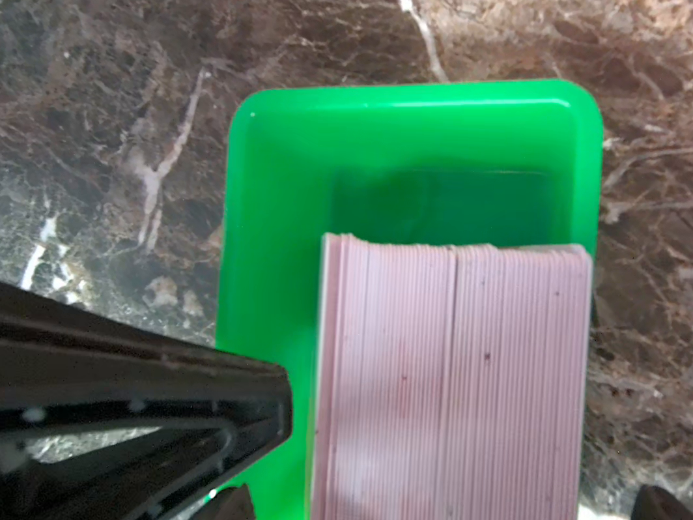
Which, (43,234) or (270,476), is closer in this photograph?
(270,476)

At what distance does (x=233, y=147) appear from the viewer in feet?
0.41

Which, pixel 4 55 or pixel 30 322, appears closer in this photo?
pixel 30 322

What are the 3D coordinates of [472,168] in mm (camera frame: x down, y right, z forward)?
(-27, 40, 132)

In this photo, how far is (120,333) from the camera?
91 mm

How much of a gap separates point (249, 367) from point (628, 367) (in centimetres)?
10.4

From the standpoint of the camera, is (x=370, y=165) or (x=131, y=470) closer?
(x=131, y=470)

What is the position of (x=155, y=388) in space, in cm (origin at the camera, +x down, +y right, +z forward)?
(2.2, -3.3, 9.0)

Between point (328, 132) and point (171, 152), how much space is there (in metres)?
0.09

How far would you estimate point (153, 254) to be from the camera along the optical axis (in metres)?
0.20

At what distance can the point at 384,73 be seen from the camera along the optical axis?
0.505 ft

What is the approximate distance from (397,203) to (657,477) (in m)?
0.11

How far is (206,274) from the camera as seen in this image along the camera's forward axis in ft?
0.60

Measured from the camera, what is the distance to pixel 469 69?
0.14 m

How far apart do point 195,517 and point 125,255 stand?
137 millimetres

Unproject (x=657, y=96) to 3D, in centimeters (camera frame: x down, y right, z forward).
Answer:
(-4.5, 9.2, 11.3)

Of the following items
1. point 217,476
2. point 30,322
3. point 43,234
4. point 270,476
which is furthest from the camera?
point 43,234

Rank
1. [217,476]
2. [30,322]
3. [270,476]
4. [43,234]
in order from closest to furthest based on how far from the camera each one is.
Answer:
[30,322] < [217,476] < [270,476] < [43,234]

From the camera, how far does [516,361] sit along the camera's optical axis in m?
0.09

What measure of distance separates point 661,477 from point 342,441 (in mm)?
92

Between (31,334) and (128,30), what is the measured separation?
0.16 m

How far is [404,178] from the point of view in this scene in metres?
0.14

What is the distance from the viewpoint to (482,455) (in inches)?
3.53
